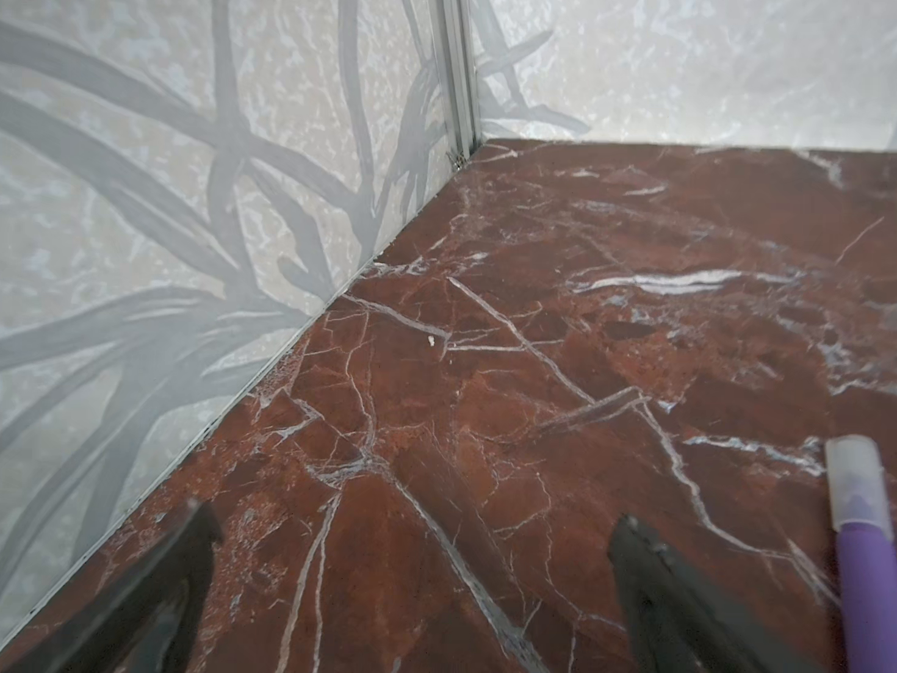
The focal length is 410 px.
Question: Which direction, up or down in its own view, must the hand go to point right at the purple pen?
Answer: down

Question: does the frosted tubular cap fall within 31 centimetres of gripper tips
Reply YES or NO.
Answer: YES.

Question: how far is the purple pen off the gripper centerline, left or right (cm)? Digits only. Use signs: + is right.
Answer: 14.6

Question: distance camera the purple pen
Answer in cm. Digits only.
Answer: 12.8

